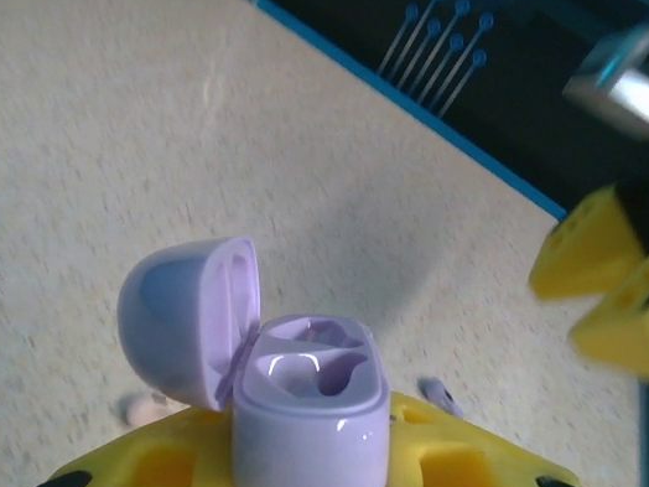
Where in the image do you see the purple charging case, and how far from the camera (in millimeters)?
[311,446], 53 millimeters

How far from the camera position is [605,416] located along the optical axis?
395 millimetres

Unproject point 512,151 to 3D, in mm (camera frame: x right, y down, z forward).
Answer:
(256, -125, 668)

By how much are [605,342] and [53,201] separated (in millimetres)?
319

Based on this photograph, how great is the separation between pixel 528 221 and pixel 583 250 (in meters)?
0.346

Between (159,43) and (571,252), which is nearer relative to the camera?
(571,252)

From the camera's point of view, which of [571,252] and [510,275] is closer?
[571,252]

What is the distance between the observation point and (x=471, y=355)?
1.242 ft

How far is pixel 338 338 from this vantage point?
81 millimetres

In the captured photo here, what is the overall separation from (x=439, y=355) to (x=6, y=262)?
29.4 cm

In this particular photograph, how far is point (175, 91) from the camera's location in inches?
17.98

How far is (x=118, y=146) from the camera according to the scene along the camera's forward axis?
37.2 cm

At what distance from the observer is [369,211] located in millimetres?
455

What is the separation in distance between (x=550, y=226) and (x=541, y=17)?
25.0cm

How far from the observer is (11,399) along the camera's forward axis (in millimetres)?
223

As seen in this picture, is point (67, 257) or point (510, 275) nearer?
point (67, 257)

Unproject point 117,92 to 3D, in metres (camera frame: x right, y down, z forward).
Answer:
(-0.184, -0.134, 0.417)

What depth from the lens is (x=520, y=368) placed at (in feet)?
1.286
